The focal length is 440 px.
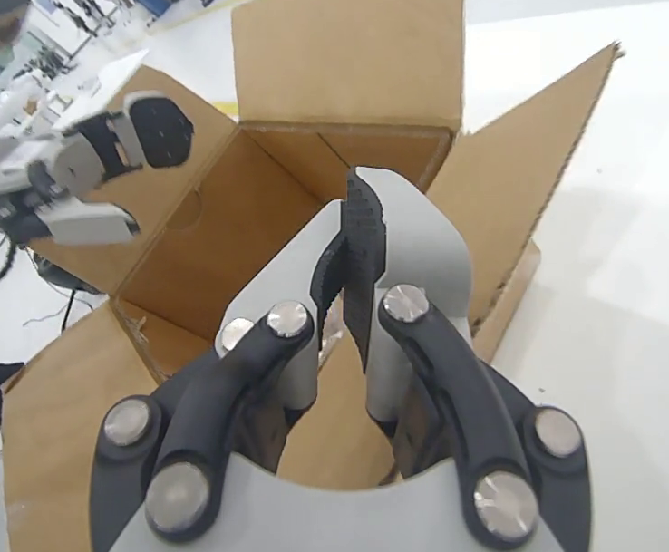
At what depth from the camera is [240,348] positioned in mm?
80

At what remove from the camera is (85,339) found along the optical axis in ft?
1.298

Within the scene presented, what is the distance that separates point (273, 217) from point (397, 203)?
0.436 meters

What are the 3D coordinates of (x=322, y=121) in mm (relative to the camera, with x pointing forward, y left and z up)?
(360, 13, 131)

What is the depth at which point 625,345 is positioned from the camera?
286 millimetres

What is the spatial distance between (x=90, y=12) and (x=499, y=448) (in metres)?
6.251

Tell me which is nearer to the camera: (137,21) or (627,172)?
(627,172)

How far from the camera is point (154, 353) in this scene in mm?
367

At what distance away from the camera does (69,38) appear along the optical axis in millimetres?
4812

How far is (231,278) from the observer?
1.695 ft

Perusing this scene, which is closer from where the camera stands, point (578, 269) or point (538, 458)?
point (538, 458)

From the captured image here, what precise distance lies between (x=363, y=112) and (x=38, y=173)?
21.3 cm

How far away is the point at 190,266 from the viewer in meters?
0.483

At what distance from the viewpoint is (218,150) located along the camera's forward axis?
46.3 centimetres

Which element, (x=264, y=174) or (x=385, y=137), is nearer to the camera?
(x=385, y=137)

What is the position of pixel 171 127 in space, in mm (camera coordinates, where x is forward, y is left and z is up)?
(317, 124, 111)

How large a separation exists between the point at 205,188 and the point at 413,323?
1.399ft

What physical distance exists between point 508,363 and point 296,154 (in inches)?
11.08

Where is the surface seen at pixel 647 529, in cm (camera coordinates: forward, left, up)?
(24.5, -17.3, -14.2)

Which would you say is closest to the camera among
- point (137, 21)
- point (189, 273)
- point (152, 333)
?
point (152, 333)

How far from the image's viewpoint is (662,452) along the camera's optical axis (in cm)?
25.4

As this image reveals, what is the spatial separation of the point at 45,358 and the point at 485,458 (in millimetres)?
447

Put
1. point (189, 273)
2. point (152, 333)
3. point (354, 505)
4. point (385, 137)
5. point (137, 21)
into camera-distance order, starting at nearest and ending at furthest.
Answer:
point (354, 505), point (385, 137), point (152, 333), point (189, 273), point (137, 21)
